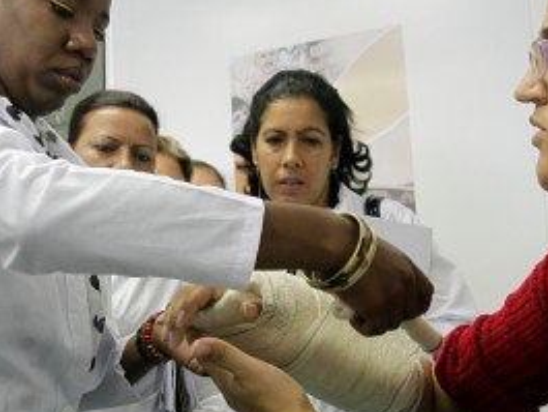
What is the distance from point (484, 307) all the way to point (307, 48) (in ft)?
3.38

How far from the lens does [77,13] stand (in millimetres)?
1203

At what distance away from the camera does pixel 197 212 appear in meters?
0.86

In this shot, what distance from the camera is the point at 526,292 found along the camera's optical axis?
1139mm

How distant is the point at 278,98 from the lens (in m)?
2.20

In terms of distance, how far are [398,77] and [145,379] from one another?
1.42m

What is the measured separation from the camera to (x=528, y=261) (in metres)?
2.54

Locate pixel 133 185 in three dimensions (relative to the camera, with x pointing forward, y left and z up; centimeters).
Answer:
(85, 14, 2)

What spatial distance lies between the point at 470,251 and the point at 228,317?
1.70 meters

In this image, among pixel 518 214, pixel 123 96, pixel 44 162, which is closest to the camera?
pixel 44 162

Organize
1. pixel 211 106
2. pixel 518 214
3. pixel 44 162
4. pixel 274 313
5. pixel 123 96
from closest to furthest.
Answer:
1. pixel 44 162
2. pixel 274 313
3. pixel 123 96
4. pixel 518 214
5. pixel 211 106

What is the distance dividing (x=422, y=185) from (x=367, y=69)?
421 mm

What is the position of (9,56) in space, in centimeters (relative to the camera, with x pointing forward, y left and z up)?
(120, 39, 22)

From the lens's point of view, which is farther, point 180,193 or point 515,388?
point 515,388

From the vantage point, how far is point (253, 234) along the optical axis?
87cm

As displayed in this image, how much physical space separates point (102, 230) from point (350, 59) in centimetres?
207

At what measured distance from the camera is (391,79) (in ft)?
8.97

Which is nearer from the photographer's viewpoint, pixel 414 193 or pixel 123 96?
pixel 123 96

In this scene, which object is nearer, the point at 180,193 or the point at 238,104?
the point at 180,193

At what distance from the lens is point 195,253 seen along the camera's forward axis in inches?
33.6

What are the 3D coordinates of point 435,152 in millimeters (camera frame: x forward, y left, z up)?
(2665, -499, 166)

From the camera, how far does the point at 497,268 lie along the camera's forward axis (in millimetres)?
2576

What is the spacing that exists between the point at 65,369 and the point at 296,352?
13.0 inches
